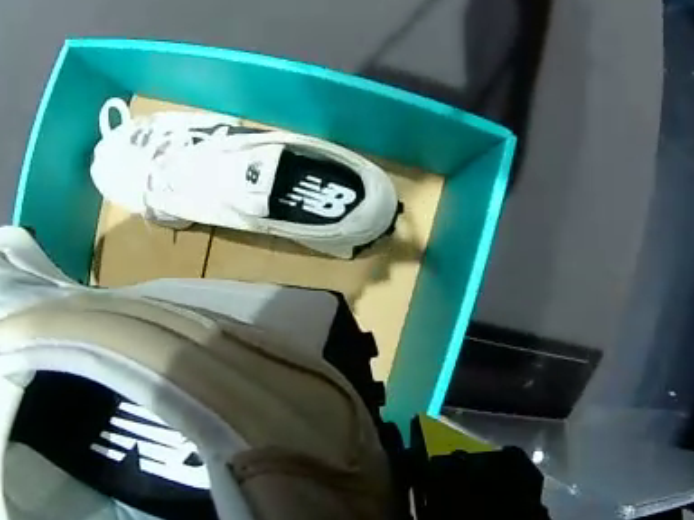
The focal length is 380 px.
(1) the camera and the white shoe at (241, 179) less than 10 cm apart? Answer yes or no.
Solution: No
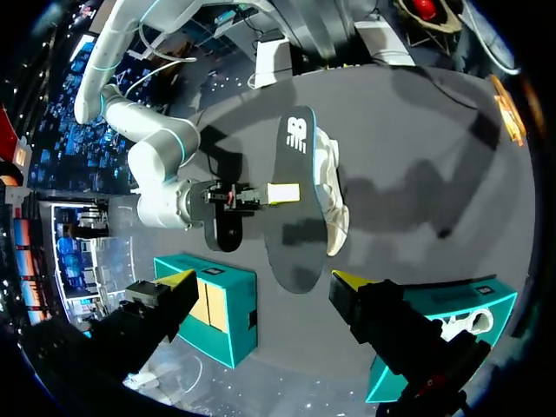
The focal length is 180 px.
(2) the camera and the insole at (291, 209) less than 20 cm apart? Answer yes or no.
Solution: No
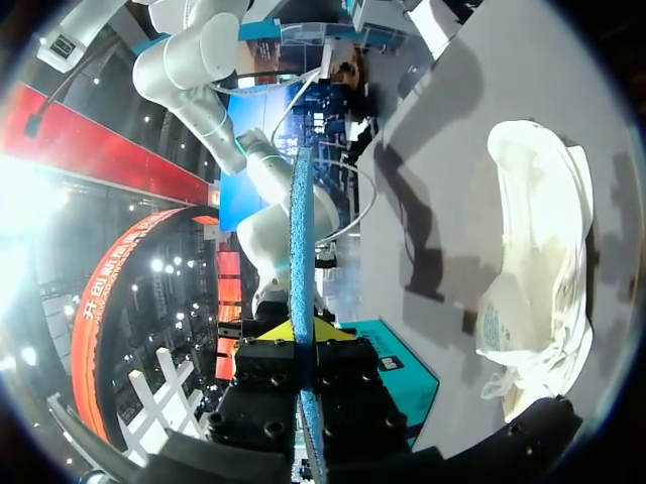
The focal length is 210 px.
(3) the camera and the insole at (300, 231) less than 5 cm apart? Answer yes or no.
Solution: No
